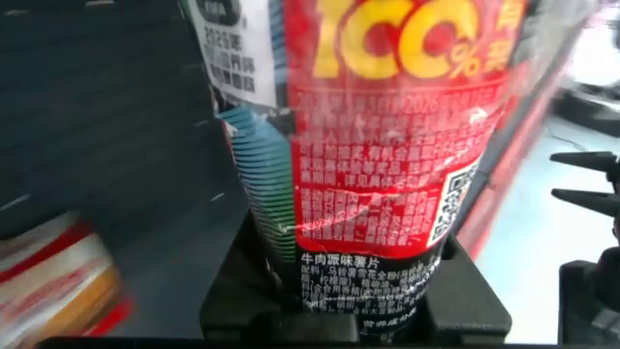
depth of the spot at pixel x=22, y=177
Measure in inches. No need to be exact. 10 in
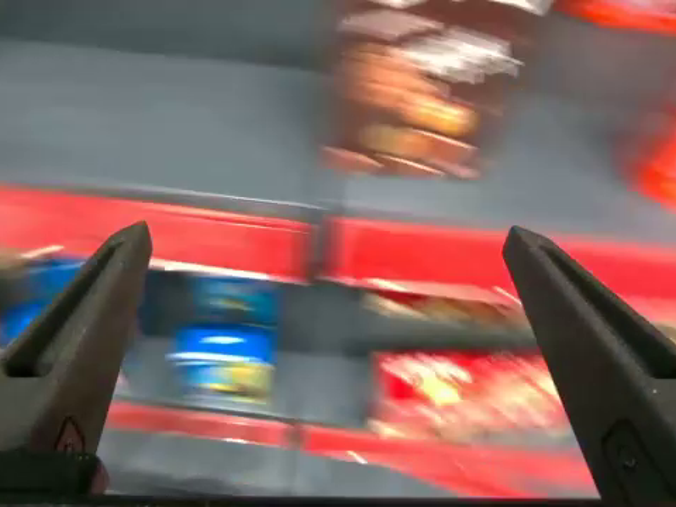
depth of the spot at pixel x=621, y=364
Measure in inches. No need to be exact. 3 in
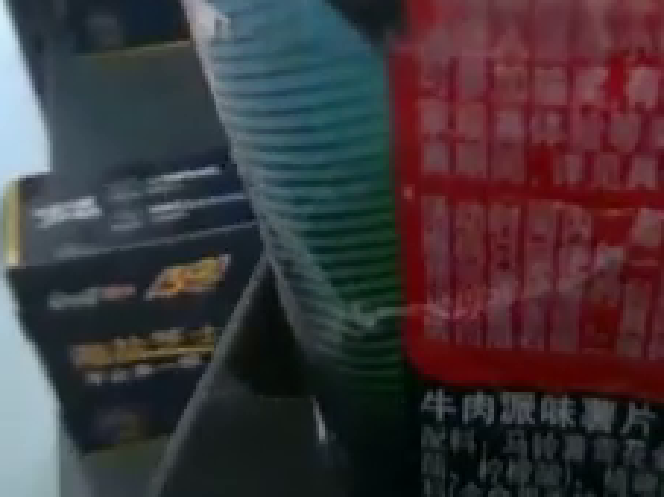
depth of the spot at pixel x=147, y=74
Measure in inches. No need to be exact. 19 in
